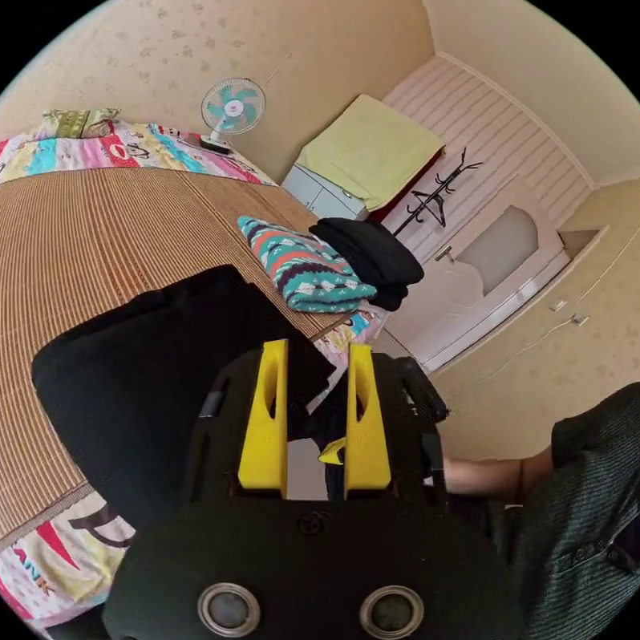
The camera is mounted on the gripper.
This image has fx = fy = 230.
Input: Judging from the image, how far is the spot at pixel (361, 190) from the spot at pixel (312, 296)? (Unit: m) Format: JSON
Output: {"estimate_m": 1.847}
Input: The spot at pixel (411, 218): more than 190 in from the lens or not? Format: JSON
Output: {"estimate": false}
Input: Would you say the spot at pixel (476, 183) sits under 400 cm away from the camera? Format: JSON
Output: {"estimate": true}
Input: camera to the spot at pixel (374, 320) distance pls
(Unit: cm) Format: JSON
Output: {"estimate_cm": 80.1}
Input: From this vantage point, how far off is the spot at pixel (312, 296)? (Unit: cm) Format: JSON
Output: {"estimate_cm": 51.7}
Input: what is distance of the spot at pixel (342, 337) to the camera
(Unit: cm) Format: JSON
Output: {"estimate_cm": 58.4}
